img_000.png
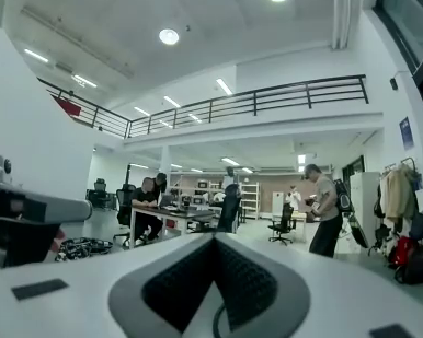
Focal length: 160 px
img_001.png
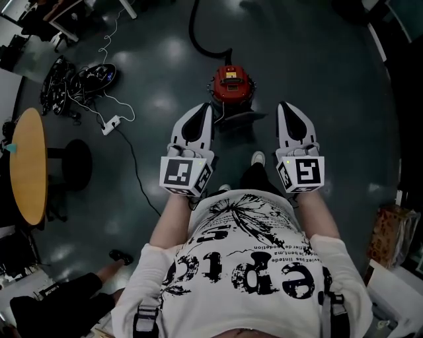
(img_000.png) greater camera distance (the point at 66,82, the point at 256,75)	the point at 66,82
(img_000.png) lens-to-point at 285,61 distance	3.75 meters
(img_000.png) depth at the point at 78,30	3.80 meters
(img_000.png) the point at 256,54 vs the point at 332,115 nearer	the point at 332,115
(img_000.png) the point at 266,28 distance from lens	3.73 meters
